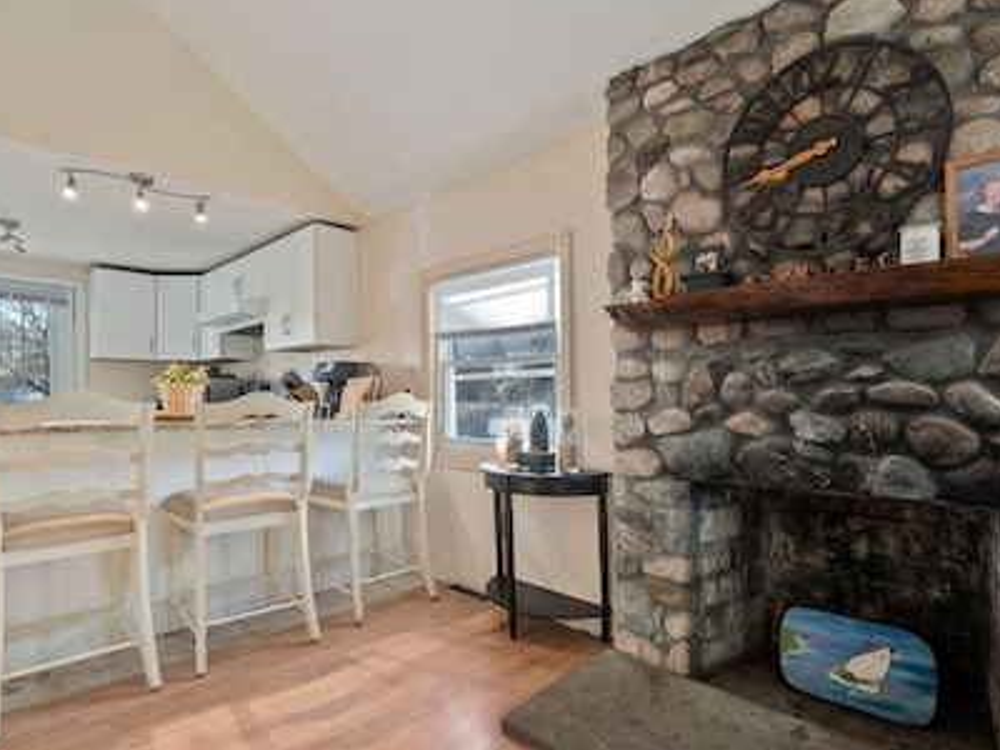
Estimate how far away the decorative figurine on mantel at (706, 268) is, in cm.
194.9
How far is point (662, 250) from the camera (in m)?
2.148
